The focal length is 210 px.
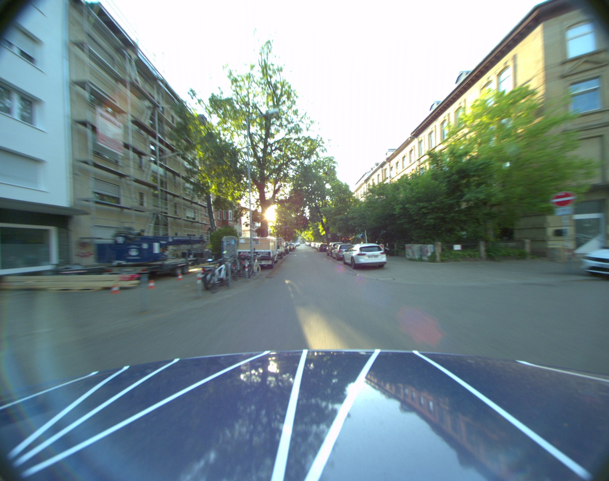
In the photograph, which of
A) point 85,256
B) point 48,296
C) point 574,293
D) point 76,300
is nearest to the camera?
point 574,293

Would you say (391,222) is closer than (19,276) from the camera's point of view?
No

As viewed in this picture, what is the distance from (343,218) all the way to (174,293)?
70.9 ft

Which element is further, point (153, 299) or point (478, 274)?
point (478, 274)

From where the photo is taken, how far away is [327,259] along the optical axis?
2122 centimetres

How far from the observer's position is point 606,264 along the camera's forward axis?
24.3 ft

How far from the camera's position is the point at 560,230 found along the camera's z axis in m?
12.9

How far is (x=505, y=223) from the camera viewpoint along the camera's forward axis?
42.7ft

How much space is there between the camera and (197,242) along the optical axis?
601 inches

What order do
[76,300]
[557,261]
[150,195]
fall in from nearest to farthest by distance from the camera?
[76,300], [557,261], [150,195]

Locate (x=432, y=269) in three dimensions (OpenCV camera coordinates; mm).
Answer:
(6854, 1446, 11567)

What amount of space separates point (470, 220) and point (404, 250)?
6241 mm

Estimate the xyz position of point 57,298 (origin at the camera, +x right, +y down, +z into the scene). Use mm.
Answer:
(-8587, 1940, 7413)

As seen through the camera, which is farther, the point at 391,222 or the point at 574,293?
the point at 391,222

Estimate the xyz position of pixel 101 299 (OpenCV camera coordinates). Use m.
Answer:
(-6.90, 1.92, 7.22)

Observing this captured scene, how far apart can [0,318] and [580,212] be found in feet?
83.2

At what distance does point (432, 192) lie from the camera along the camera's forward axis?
11.8 metres

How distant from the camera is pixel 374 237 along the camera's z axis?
87.6ft

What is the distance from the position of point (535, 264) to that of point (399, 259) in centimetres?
736

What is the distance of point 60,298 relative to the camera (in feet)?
24.5

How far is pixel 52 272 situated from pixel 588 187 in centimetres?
2745

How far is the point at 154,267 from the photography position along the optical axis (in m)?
9.78

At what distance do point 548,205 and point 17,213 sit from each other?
23.8 metres
